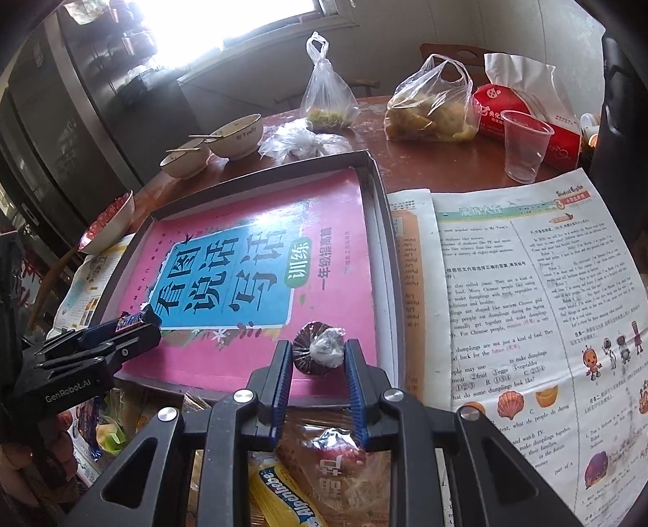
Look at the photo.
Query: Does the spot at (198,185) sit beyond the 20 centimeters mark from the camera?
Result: yep
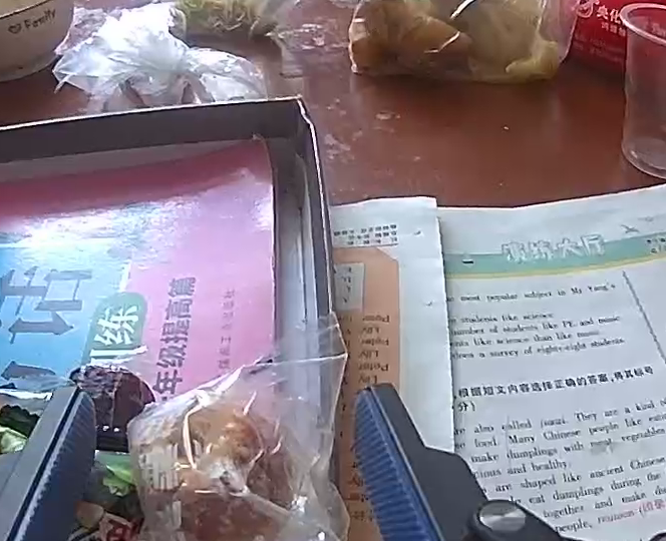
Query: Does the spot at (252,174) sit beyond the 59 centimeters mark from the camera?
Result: nope
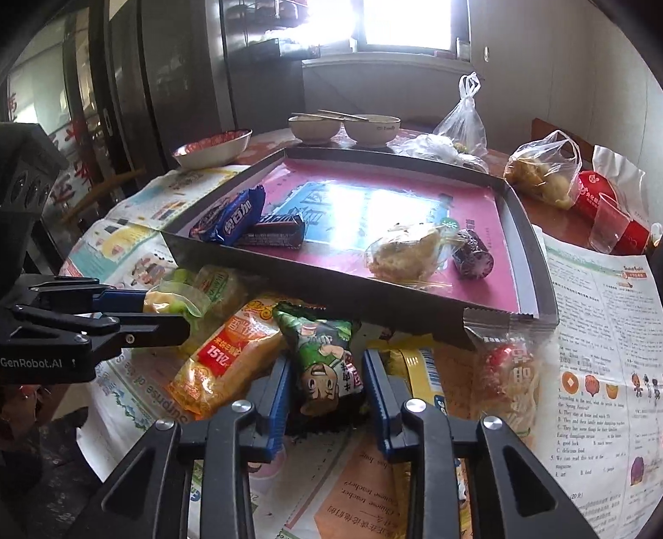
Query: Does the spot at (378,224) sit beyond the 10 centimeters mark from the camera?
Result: yep
